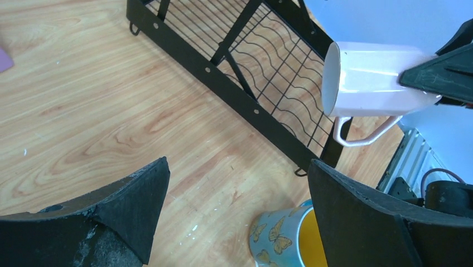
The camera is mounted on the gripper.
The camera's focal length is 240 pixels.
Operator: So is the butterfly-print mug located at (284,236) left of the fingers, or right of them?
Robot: right
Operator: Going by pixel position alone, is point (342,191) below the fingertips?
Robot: yes
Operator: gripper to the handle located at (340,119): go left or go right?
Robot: right
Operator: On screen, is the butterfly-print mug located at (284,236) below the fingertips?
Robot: yes
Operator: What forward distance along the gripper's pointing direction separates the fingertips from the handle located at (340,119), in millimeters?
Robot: 107mm
